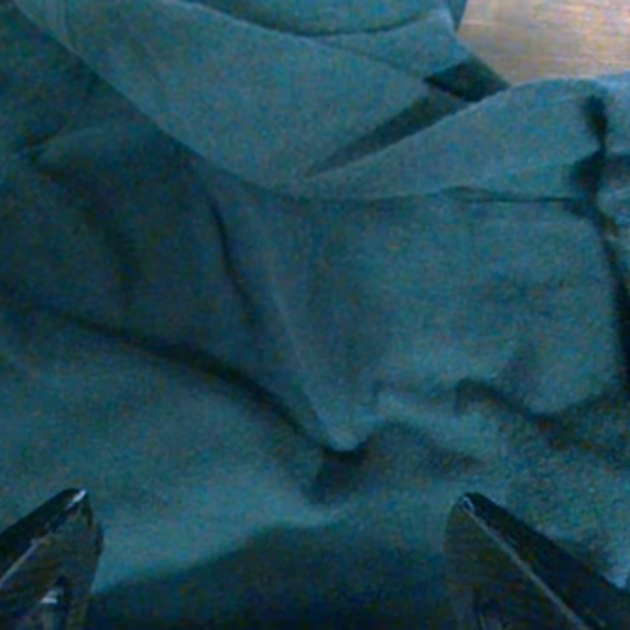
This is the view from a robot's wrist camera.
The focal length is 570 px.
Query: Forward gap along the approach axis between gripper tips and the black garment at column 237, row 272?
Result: 9.1 centimetres
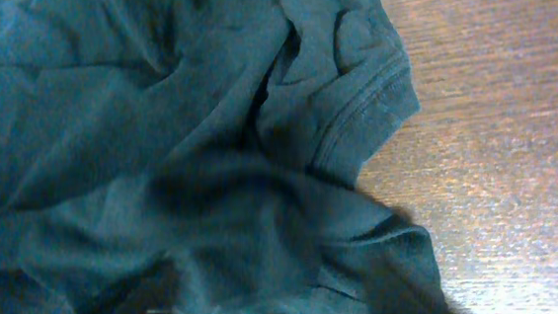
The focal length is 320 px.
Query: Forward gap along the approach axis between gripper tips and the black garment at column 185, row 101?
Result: 11.3 centimetres
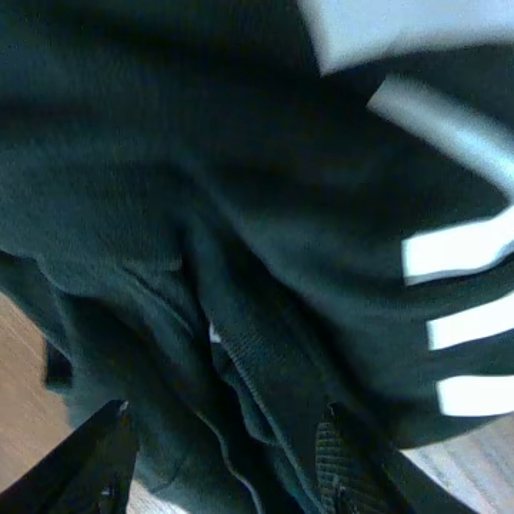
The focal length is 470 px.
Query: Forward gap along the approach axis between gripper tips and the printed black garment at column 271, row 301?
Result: 3.7 centimetres
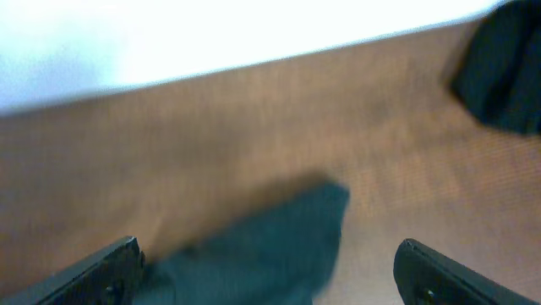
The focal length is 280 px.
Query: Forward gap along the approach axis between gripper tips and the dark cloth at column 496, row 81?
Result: 14.8 centimetres
